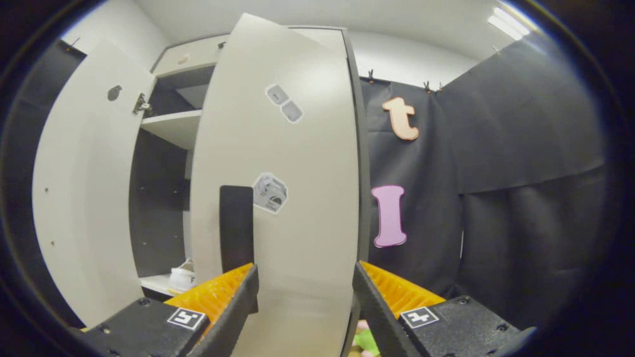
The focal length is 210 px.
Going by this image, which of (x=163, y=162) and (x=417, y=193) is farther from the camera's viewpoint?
(x=417, y=193)

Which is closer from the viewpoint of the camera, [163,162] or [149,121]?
[149,121]

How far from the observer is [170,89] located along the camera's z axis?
0.41 meters

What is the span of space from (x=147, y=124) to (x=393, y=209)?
0.86m

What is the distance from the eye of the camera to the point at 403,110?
0.86m

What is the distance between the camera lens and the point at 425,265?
2.527 feet

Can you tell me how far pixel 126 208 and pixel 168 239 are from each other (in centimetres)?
18.9

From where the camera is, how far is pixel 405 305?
0.08 metres

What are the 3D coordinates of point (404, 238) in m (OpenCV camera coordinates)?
(0.366, 0.267, 0.780)

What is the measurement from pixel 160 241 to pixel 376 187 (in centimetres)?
76.8

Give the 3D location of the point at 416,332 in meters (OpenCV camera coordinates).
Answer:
(0.041, 0.064, 0.052)

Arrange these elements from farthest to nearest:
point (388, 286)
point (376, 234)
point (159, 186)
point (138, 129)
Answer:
point (376, 234)
point (159, 186)
point (138, 129)
point (388, 286)

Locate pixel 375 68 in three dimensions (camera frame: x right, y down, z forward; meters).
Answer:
(0.304, -0.636, 0.903)

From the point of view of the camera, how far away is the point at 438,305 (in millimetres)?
67

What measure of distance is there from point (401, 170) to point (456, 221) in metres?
0.40

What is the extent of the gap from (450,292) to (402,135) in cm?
90.7

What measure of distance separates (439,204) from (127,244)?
109.3cm

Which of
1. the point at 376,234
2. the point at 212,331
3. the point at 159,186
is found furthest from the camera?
the point at 376,234

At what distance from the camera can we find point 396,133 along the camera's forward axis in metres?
0.84

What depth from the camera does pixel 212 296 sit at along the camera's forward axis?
0.278 ft

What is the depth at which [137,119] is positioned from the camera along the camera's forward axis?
12.58 inches

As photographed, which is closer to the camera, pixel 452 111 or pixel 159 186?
pixel 159 186

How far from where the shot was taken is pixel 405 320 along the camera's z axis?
2.42 inches
